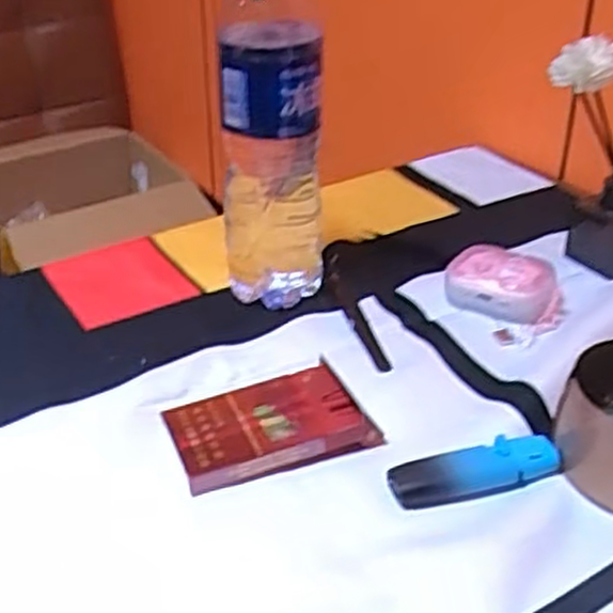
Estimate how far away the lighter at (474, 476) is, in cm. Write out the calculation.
Opposite edges: (393, 496), (557, 449)
Real size ~ 8.4 cm
Size in pixels = sqrt((557 - 393)**2 + (496 - 449)**2) = 171 px
Focal length ~ 850 px
Distance = focal length * real size / size in pixels = 850 * 8.4 / 171 = 41.8 cm
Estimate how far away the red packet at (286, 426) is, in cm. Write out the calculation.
Opposite edges: (180, 462), (359, 404)
Real size ~ 9.9 cm
Size in pixels = sqrt((359 - 180)**2 + (462 - 404)**2) = 188 px
Distance = focal length * real size / size in pixels = 850 * 9.9 / 188 = 44.8 cm
